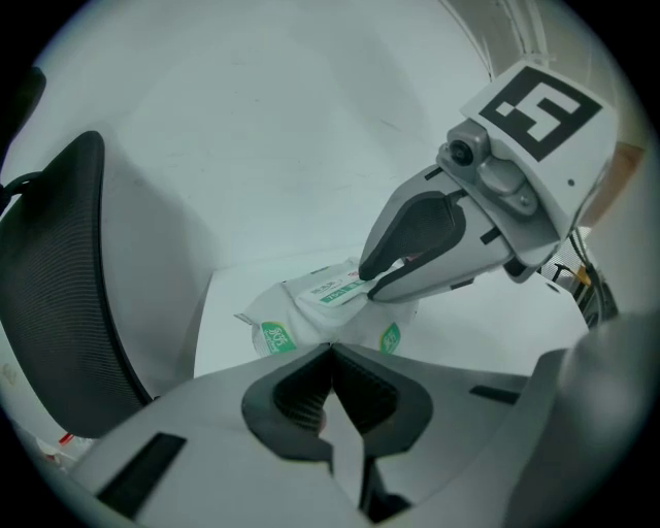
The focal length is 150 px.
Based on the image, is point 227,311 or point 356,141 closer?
point 227,311

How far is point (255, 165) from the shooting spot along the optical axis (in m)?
0.220

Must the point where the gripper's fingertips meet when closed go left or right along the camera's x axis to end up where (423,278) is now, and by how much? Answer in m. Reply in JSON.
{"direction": "right", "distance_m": 0.053}

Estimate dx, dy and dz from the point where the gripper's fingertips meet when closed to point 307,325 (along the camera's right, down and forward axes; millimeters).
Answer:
(-27, -2, 15)

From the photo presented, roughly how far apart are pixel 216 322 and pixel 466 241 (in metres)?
0.252

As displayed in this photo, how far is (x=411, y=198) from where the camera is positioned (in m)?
0.114

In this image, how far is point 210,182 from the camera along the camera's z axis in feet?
0.645

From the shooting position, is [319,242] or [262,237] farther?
[319,242]

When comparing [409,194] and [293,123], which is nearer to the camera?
[409,194]

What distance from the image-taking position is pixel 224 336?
0.142 meters

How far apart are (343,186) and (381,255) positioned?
0.794 feet

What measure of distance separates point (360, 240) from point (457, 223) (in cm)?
32.6

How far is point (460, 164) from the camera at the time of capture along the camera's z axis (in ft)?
0.242

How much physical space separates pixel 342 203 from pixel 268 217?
163mm

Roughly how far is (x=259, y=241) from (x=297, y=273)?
9.9 cm

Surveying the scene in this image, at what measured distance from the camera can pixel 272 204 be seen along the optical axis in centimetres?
26.4

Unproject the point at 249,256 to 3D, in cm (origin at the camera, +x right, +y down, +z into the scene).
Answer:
(-15.8, -1.6, 28.2)

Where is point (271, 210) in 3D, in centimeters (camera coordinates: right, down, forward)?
(-10.8, -9.9, 26.8)

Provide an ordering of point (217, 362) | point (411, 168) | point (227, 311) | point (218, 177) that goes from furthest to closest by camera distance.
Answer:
1. point (411, 168)
2. point (218, 177)
3. point (227, 311)
4. point (217, 362)

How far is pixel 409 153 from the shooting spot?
0.358 metres

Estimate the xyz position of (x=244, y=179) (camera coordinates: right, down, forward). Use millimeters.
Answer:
(-143, -142, 223)

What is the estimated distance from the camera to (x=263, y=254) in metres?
0.295

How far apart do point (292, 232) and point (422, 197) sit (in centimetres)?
24.9

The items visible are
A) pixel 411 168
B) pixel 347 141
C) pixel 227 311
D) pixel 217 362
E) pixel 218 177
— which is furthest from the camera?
pixel 411 168

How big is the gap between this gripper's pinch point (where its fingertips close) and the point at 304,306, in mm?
43

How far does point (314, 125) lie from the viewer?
0.755 ft

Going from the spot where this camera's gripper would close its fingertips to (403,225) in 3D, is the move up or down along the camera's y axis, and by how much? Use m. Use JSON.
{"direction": "up", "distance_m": 0.088}
